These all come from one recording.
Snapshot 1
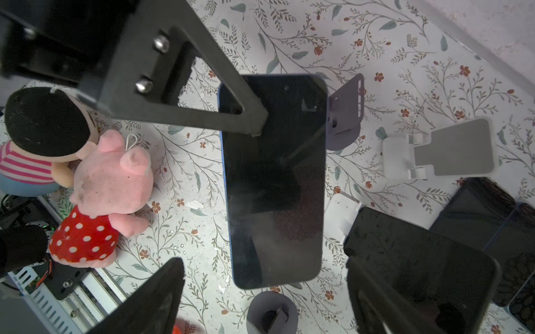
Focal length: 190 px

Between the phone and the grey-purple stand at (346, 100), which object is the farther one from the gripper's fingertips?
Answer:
the grey-purple stand
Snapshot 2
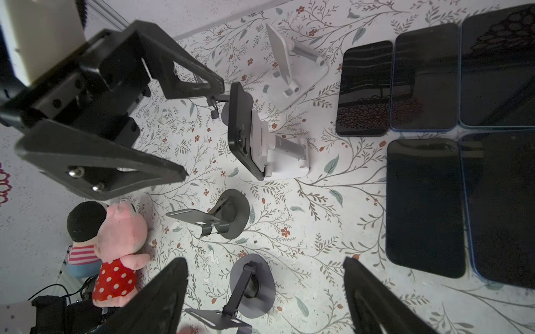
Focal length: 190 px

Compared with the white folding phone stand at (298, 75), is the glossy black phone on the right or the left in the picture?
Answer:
right
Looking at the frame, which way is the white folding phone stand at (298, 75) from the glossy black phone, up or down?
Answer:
up
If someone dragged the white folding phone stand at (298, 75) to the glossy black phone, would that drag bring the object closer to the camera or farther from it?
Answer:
closer
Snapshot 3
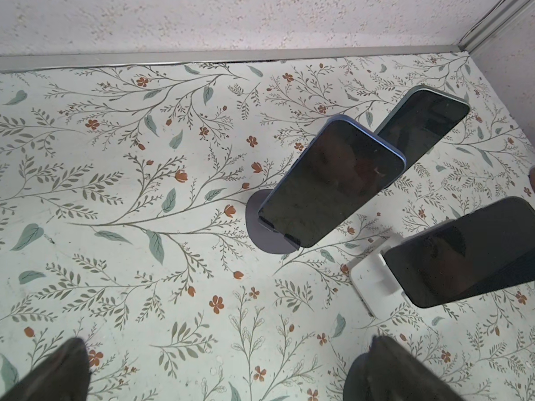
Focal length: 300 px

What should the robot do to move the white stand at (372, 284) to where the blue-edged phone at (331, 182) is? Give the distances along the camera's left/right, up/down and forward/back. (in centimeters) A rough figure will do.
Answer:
left 9 centimeters; up 12 centimeters; back 11 centimeters
